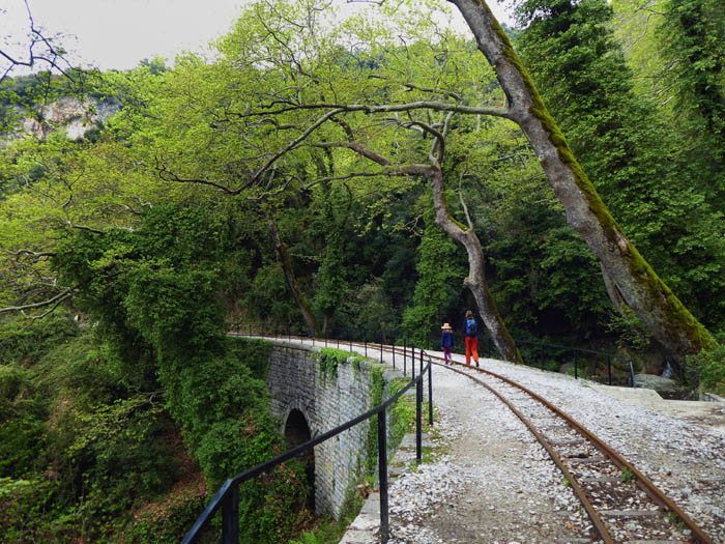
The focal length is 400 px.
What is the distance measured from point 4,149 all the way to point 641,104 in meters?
20.9

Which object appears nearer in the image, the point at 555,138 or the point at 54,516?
the point at 555,138

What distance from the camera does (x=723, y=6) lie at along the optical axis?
11.7 m

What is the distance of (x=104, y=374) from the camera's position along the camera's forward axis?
16.4 m

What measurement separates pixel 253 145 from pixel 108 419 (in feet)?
37.0

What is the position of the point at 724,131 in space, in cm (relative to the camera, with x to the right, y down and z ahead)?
(1021, -397, 1142)

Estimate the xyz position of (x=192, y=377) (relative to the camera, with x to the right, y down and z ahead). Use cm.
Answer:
(-533, 331, 1267)

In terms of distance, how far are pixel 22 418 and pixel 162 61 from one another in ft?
94.0

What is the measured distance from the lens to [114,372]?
1491cm

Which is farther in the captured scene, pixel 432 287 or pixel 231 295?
pixel 231 295

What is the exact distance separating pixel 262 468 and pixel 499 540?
2.39 metres

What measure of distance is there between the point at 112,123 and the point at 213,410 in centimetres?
1946

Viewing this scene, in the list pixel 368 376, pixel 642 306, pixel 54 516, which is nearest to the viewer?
pixel 642 306

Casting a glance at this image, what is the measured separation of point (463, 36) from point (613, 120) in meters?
5.54

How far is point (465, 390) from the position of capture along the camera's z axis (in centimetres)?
873

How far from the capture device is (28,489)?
39.0ft

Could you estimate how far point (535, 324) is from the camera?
21.3 meters

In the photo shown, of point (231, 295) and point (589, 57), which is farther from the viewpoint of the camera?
point (231, 295)

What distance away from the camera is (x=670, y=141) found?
1195 cm

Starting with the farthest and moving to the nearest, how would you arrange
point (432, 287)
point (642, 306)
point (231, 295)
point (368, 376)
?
point (231, 295) → point (432, 287) → point (368, 376) → point (642, 306)

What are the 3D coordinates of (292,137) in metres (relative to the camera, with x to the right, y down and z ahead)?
(-2.43, -4.68, 14.08)

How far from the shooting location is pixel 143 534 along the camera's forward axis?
41.7ft

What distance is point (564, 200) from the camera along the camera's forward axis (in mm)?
9578
